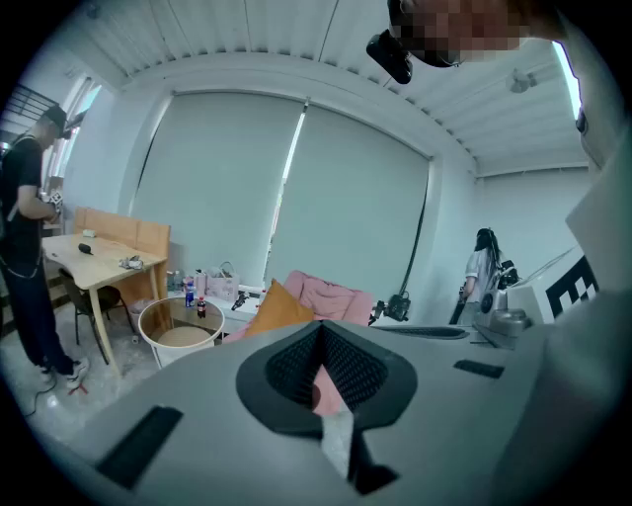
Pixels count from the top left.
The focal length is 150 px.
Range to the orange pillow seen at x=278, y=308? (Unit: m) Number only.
0.78
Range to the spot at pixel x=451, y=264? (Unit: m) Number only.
1.72
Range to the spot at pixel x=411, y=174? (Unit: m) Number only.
1.67
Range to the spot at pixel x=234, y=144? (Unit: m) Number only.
1.15
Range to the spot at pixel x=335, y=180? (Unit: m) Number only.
1.43
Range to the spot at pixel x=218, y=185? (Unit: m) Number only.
1.19
